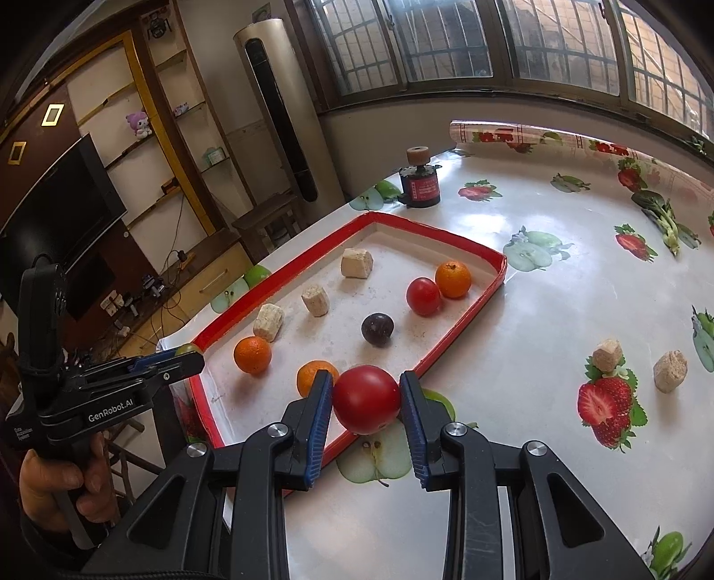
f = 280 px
Depth check: is point 335,443 in front of the red apple at 367,399 from the camera's point of view? Return JSON.
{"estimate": false}

Between the red apple at 367,399 and point 338,203, how far is it in inches? Return JSON.
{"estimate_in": 83}

How much distance separates the camera from point 338,203 in inches? Return JSON.
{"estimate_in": 80}

how far point 448,484 from point 168,154
Use inches. Return JSON.
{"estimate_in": 83}

In this image, is point 457,327 over 13 in away from the camera? Return JSON.
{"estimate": false}

